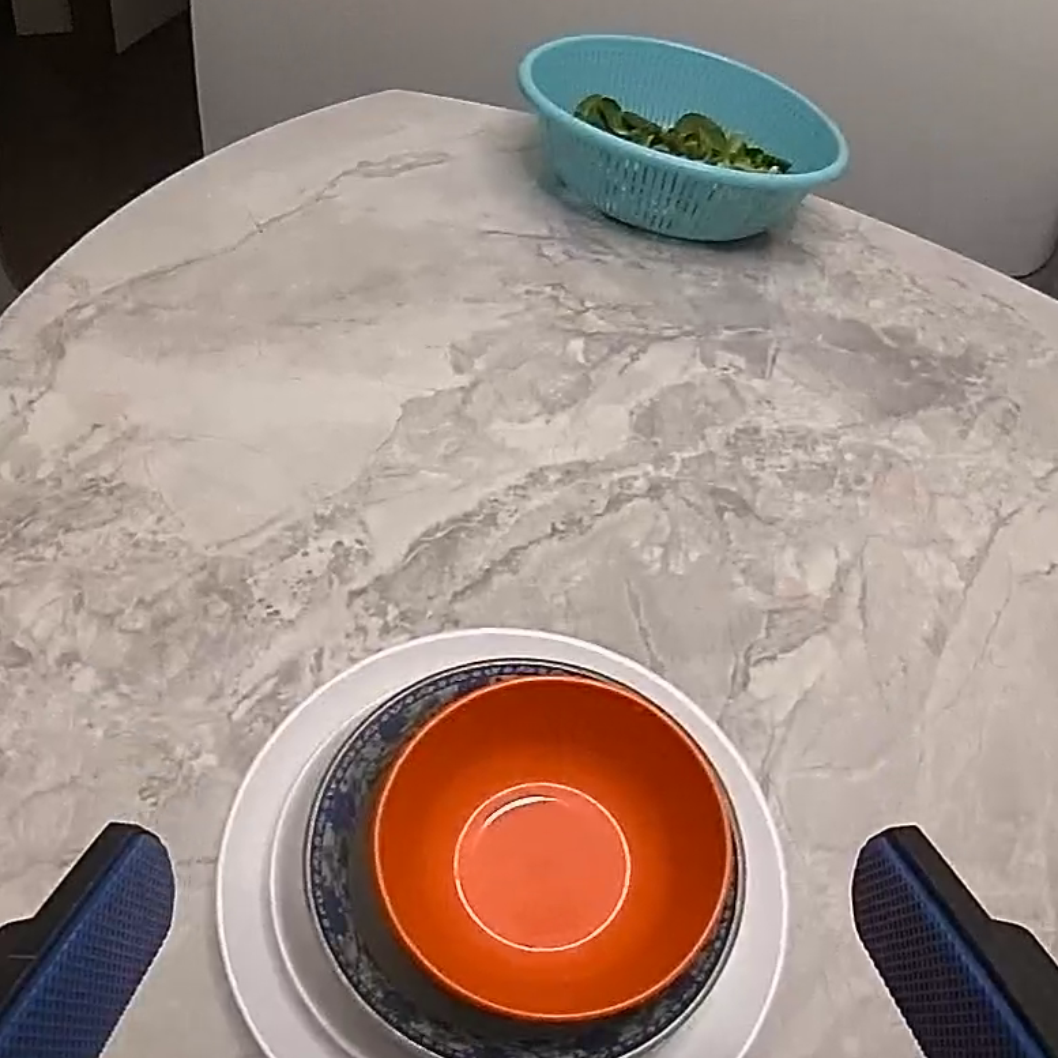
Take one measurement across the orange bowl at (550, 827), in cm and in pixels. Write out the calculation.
Real size ~ 11.3 cm
Edge pixels: (372, 848), (731, 848)
Size in pixels = 731 - 372 = 359 px
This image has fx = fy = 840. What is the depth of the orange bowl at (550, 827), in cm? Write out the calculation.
Distance = focal length * real size / size in pixels = 840 * 11.3 / 359 = 26.4 cm
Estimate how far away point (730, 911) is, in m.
0.266
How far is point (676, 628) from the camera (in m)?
0.399
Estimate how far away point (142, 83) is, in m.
2.058
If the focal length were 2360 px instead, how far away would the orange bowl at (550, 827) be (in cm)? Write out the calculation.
Distance = focal length * real size / size in pixels = 2360 * 11.3 / 359 = 74.3 cm
